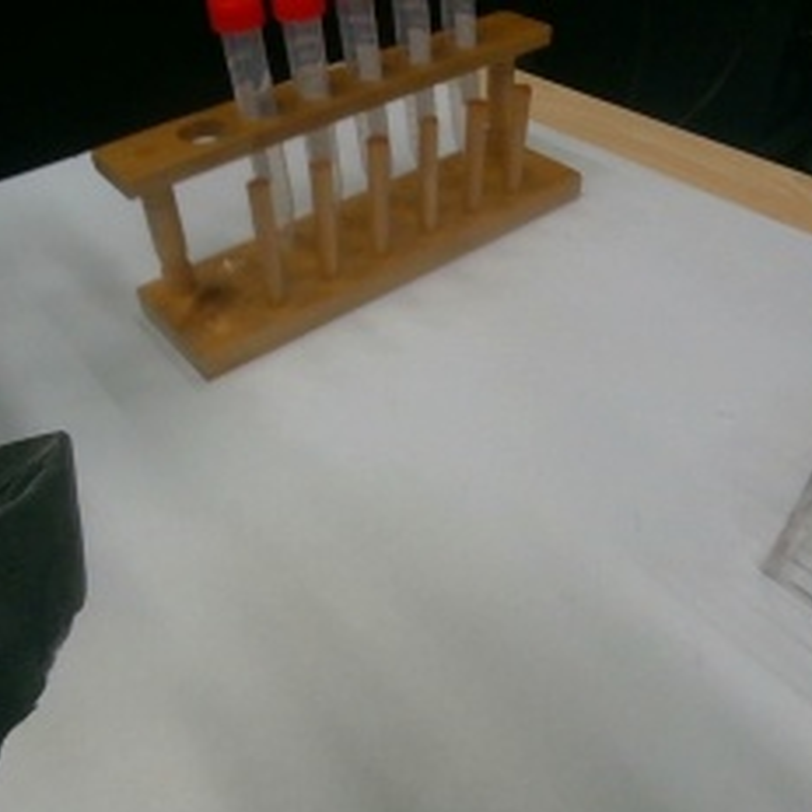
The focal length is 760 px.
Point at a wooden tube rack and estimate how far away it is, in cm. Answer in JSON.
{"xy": [232, 302], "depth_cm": 35.1}
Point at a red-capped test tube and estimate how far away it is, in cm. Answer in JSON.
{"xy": [246, 57], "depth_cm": 30.6}
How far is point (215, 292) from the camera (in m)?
0.357
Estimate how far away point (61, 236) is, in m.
0.432
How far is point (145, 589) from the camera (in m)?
0.261
